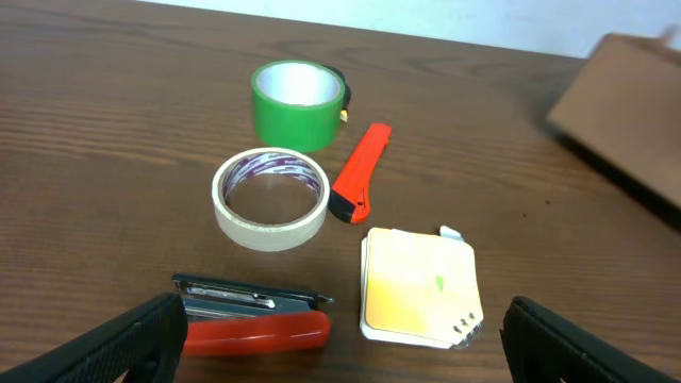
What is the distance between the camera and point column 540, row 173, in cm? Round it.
40 cm
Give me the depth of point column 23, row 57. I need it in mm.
390 mm
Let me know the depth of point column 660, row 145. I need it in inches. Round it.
13 in
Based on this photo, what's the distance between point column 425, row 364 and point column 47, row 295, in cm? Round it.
26 cm
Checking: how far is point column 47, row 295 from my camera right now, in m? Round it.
0.23 m
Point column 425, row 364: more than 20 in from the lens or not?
No
